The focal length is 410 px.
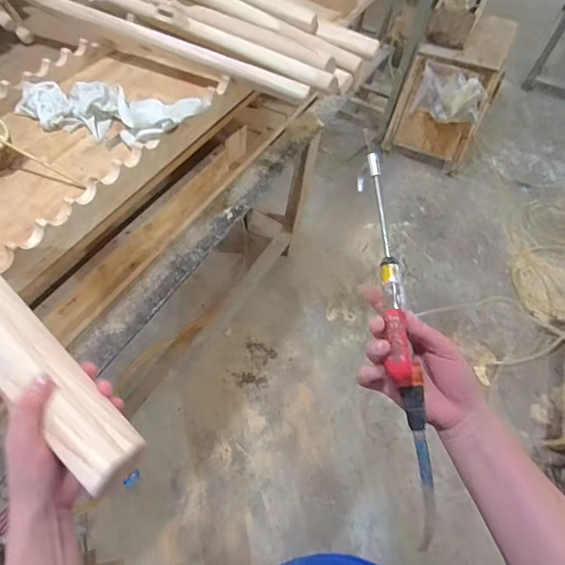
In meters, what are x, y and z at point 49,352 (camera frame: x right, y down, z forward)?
(-0.224, 0.066, 0.377)

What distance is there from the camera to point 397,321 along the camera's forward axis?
1.345 feet

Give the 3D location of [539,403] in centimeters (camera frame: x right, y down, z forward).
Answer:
(88.3, 41.5, 156.7)

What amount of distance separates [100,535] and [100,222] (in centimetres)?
99.0

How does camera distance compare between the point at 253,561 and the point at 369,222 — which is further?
the point at 369,222

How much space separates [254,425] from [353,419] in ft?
1.079

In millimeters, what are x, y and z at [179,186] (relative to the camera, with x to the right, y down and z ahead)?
(-212, -195, 804)

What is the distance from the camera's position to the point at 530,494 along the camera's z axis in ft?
1.241

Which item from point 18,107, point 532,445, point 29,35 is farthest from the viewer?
point 532,445

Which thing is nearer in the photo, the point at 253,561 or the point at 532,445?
the point at 253,561

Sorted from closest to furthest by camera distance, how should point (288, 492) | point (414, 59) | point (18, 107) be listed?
1. point (18, 107)
2. point (288, 492)
3. point (414, 59)

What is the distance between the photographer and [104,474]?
0.312 m

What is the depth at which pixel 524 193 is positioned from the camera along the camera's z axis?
213.8 centimetres

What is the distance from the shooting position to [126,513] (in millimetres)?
1195

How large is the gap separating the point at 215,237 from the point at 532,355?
4.524 ft

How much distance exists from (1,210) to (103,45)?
20.16 inches

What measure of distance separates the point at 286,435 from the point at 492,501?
1.047m

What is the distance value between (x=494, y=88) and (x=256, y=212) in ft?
4.151

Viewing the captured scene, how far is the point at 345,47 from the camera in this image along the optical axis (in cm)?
76.8

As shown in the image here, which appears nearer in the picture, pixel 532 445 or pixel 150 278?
pixel 150 278

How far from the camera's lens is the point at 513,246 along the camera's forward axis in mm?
1949

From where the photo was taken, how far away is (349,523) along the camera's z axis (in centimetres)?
126.5

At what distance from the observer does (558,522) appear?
1.198ft
